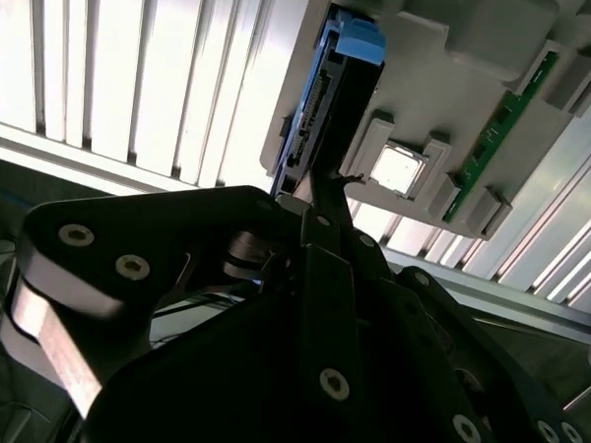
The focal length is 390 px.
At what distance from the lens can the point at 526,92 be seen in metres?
0.260

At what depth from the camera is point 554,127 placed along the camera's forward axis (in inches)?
11.49

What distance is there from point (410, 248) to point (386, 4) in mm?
207

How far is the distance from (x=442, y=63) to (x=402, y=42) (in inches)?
1.28

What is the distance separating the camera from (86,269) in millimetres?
70

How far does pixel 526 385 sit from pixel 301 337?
61mm

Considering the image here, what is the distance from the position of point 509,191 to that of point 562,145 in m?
0.050

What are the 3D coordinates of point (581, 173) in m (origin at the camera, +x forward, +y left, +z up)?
(0.313, -0.230, 0.038)

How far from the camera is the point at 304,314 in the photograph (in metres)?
0.078

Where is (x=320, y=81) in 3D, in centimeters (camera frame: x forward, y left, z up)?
(14.6, -0.9, 5.3)

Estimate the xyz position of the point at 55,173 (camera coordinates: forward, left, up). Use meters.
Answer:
(0.350, 0.219, 0.043)

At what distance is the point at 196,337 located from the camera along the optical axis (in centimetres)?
7.2

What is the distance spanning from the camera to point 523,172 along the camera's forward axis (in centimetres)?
31.3

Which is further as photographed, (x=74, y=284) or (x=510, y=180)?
(x=510, y=180)

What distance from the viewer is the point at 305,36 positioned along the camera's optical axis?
0.274 m

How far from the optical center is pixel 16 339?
0.085 meters

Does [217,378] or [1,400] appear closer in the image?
[217,378]

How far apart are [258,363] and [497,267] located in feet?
1.173

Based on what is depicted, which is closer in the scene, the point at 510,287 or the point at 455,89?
the point at 455,89

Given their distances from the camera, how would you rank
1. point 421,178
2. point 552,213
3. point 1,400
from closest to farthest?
point 421,178, point 552,213, point 1,400

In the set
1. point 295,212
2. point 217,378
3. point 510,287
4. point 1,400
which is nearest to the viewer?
point 217,378

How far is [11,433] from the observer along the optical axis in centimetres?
219.9
